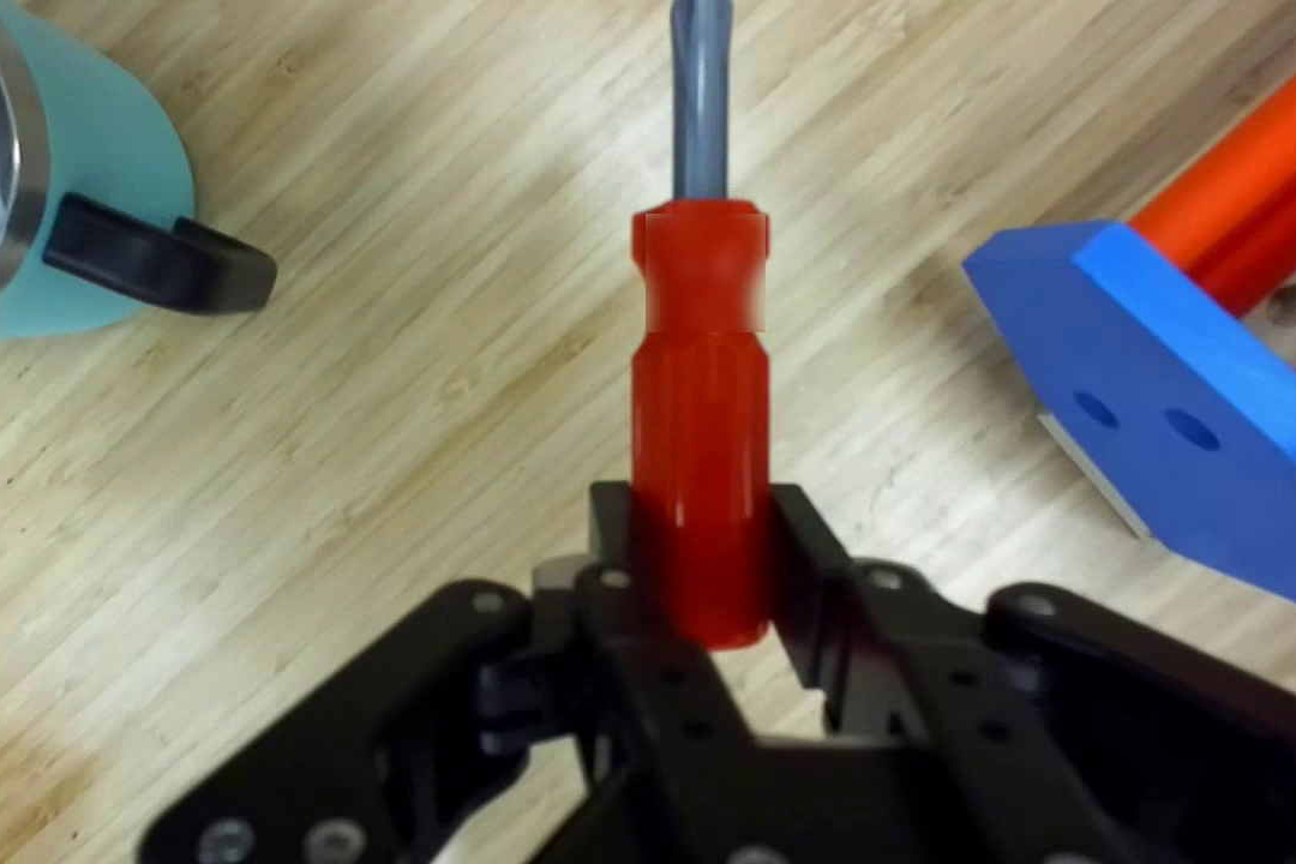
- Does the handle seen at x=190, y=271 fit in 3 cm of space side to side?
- yes
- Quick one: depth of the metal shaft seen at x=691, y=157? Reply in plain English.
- Looking through the camera, the metal shaft seen at x=691, y=157 is about 16.1 cm away.
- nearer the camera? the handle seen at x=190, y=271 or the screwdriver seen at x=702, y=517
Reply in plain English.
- Depth-wise, of the handle seen at x=190, y=271 and the screwdriver seen at x=702, y=517, the nearer is the screwdriver.
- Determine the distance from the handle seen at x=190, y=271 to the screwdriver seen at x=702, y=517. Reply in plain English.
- The 3D distance between the handle seen at x=190, y=271 and the screwdriver seen at x=702, y=517 comes to 13.6 cm.
